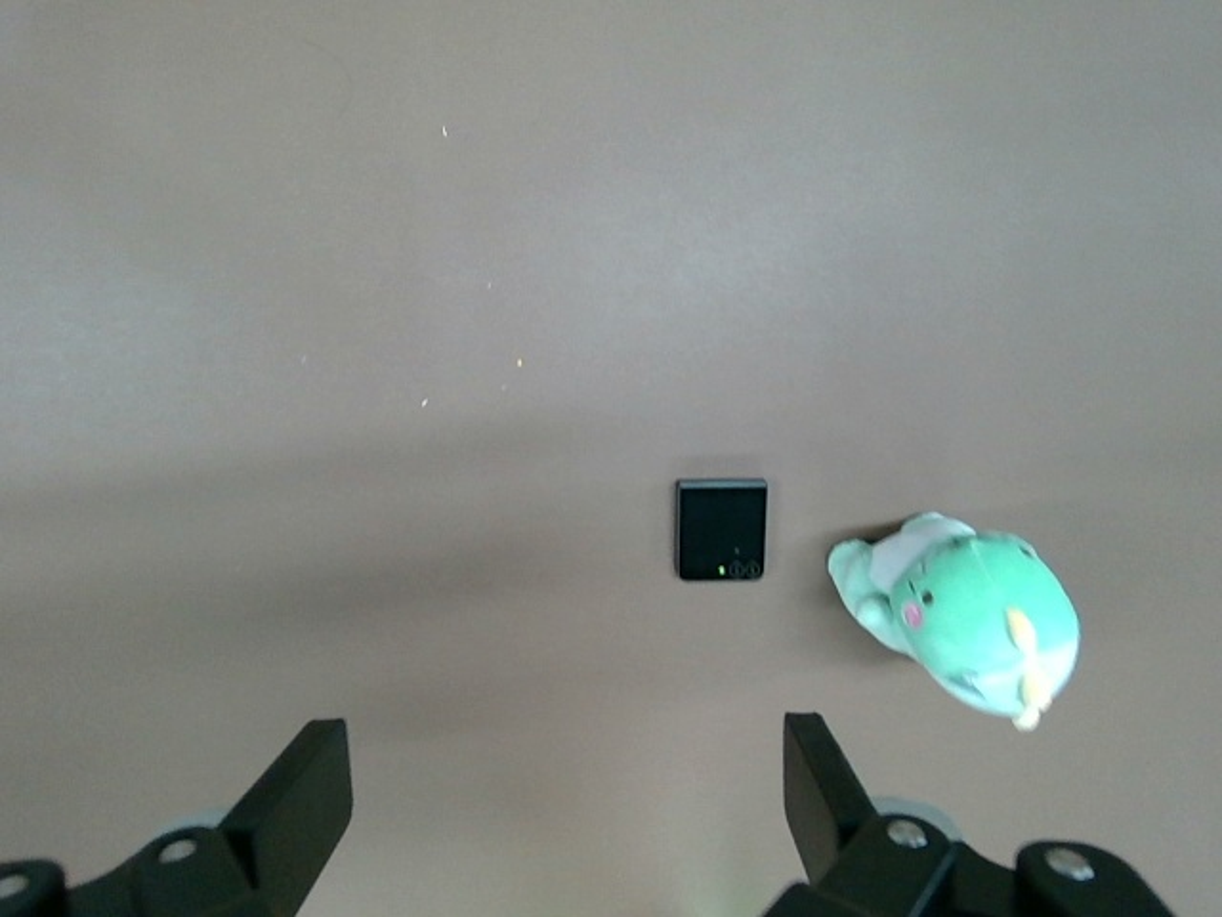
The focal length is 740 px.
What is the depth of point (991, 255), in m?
0.572
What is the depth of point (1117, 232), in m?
0.571
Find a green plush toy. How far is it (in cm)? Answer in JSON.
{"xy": [965, 600], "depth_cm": 44.3}
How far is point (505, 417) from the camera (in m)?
0.583
